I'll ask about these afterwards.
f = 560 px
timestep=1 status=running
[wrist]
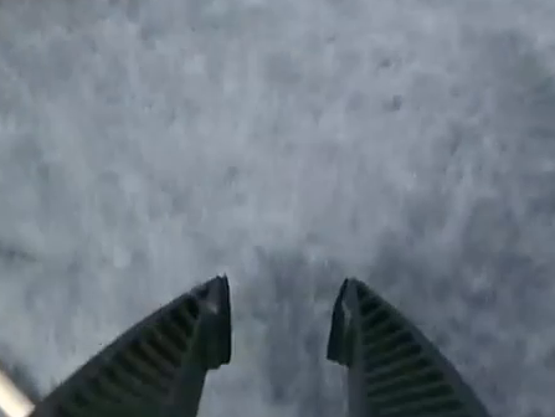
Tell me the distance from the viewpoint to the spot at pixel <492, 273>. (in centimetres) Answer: From the viewpoint of this photo, the spot at pixel <492, 273> is 14.9 centimeters away.
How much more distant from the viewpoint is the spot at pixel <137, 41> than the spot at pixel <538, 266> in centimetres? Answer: The depth of the spot at pixel <137, 41> exceeds that of the spot at pixel <538, 266> by 2.3 centimeters.
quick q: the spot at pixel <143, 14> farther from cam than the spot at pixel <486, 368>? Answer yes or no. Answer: yes
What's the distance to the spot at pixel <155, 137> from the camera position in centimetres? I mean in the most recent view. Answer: As far as I can tell, the spot at pixel <155, 137> is 16.4 centimeters from the camera.
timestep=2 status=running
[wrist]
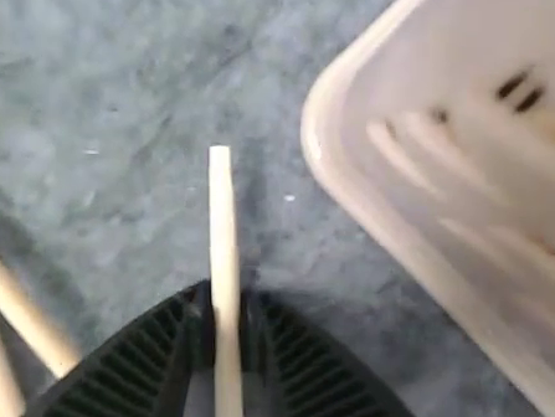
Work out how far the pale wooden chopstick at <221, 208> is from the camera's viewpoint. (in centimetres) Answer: Measured from the camera, the pale wooden chopstick at <221, 208> is 12.0 centimeters away.
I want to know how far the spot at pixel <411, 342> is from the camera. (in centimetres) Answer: The spot at pixel <411, 342> sits 12.6 centimeters from the camera.
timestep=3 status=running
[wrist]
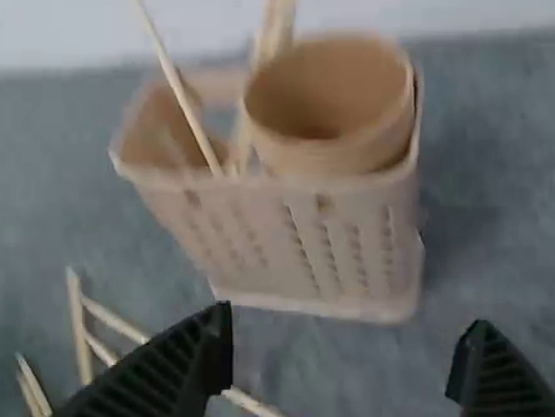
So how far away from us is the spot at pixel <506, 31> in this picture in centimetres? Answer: Along the camera's viewing axis, the spot at pixel <506, 31> is 46.7 centimeters out.
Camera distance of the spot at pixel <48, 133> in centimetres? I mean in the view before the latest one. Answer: Seen from the camera, the spot at pixel <48, 133> lies at a depth of 12.4 centimeters.
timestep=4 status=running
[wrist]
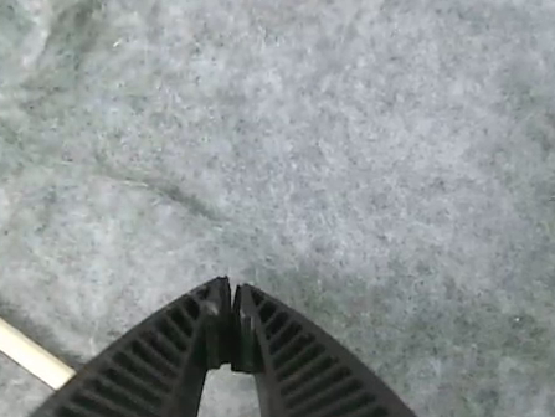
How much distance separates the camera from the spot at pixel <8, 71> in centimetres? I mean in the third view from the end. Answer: In camera coordinates, the spot at pixel <8, 71> has a depth of 12.3 centimeters.
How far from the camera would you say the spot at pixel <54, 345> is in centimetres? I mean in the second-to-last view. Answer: Along the camera's viewing axis, the spot at pixel <54, 345> is 41.9 centimeters out.
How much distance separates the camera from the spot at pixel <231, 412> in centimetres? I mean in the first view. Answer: The range from the camera to the spot at pixel <231, 412> is 14.3 centimeters.
